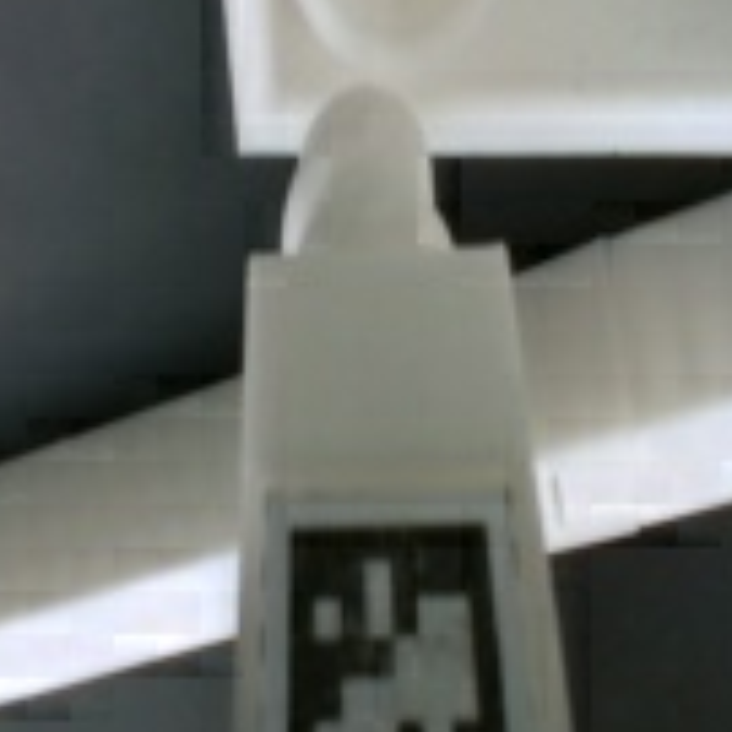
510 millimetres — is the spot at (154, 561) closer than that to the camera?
Yes.
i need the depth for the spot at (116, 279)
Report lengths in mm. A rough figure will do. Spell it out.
One hundred ninety-nine millimetres.
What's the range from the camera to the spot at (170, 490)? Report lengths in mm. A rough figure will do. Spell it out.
Two hundred eight millimetres.
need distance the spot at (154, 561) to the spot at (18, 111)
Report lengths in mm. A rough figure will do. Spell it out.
Sixty-five millimetres.
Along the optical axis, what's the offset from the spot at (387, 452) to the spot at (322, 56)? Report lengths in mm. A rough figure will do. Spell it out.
Fifty-five millimetres.
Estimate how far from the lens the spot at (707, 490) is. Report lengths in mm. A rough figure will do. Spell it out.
One hundred eighty millimetres.
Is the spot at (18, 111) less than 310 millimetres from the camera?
Yes.
